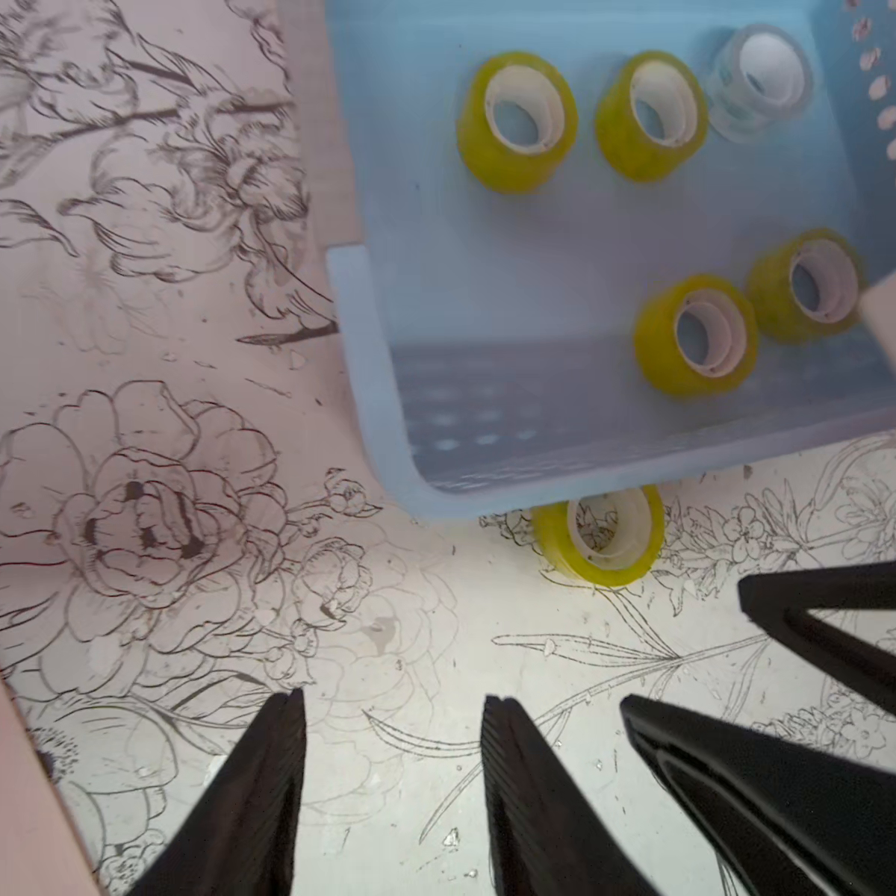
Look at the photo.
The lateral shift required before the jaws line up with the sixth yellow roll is 8 centimetres to the right.
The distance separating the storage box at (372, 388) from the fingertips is 7 centimetres.
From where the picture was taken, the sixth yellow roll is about 19 centimetres away.
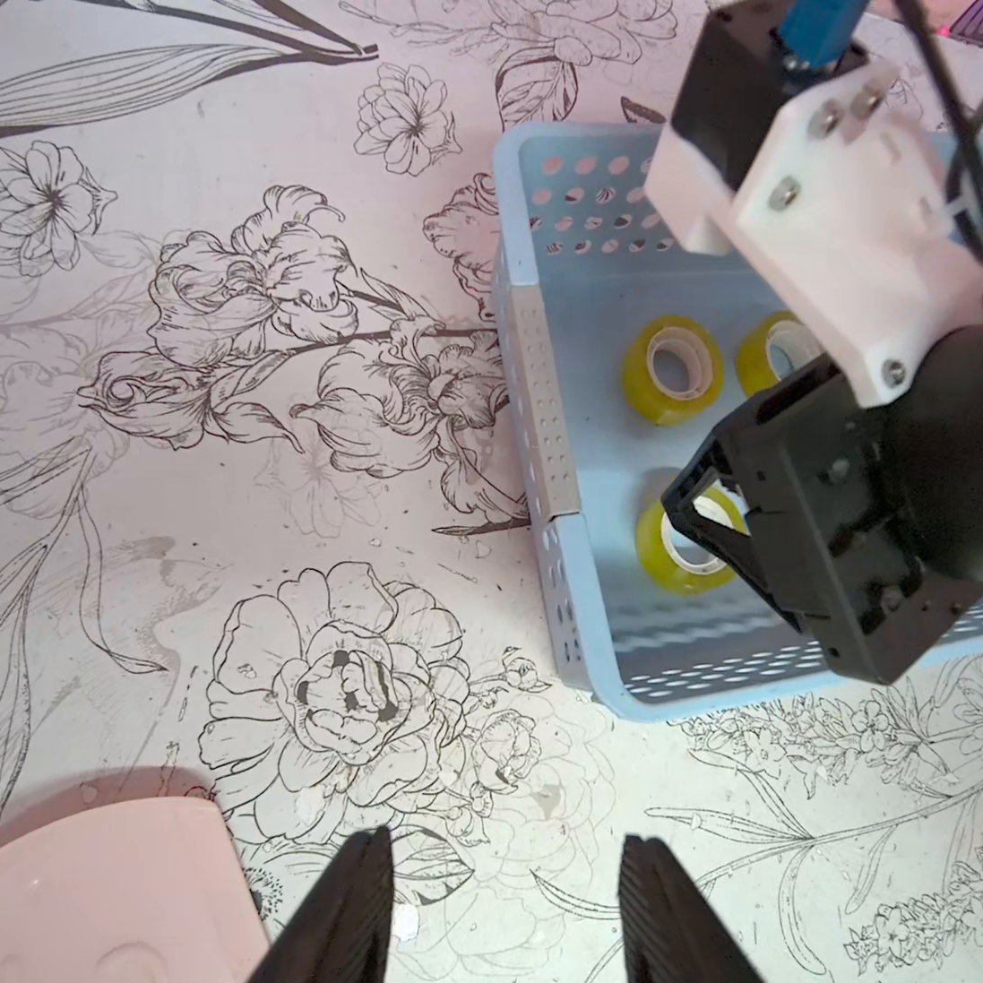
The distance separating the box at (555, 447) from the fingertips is 13 centimetres.
